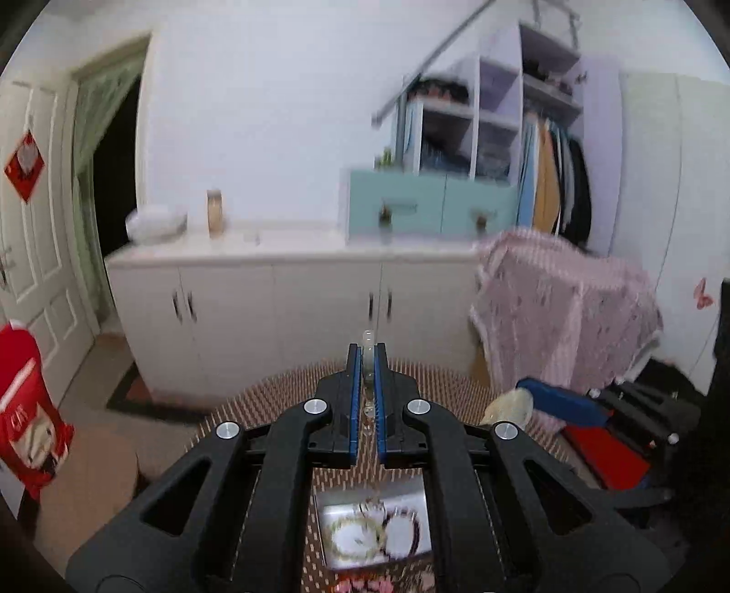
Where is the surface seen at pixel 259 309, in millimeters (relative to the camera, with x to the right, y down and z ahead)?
(-391, 101, 970)

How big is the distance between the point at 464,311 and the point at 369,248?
480mm

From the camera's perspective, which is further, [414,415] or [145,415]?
[145,415]

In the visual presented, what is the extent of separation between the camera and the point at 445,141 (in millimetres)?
1186

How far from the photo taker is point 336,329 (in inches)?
41.40

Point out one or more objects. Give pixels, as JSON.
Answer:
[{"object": "thin pale chain", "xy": [367, 347]}]

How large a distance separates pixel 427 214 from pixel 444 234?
0.376 ft

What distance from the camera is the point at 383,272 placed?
1.003m

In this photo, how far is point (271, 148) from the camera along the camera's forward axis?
46.21 inches

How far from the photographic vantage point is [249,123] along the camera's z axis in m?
1.107

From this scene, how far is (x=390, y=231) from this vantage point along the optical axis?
3.457 ft

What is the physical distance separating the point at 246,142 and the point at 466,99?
1.007 metres

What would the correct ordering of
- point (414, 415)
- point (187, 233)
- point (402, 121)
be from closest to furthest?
point (414, 415)
point (402, 121)
point (187, 233)

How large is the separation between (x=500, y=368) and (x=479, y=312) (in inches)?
9.96

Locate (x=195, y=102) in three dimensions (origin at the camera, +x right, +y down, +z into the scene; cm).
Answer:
(-85.2, -89.3, 100.0)

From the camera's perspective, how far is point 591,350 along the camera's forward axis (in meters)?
0.720

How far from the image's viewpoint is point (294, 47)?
3.236ft

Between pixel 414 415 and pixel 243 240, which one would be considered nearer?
pixel 414 415
